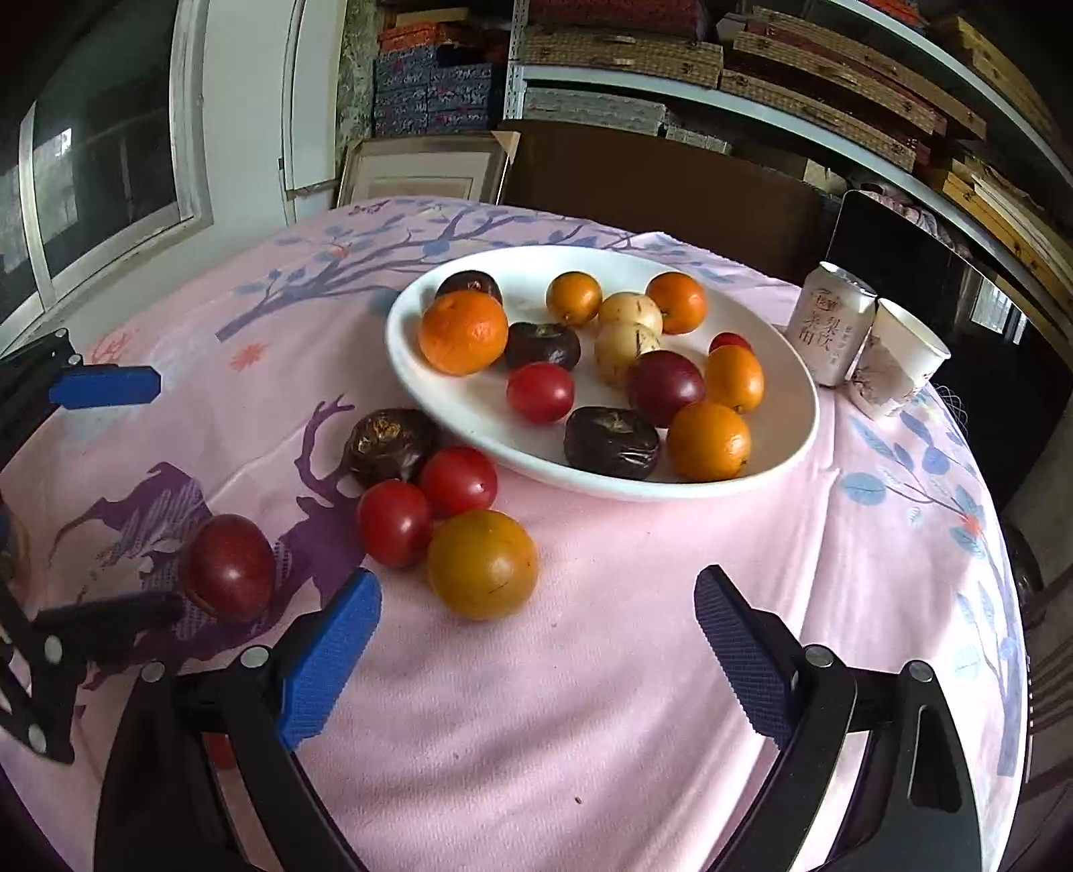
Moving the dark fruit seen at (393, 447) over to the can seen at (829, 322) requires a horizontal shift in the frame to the right.
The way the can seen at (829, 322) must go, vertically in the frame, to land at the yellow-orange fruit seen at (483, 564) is down.
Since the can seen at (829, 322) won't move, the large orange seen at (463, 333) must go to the right in the image to meet it.
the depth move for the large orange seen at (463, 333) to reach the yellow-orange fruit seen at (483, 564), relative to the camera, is closer
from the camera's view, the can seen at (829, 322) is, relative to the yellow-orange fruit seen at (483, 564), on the right.
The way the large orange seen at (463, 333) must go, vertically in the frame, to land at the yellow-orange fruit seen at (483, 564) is down.
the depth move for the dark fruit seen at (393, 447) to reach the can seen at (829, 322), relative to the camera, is farther
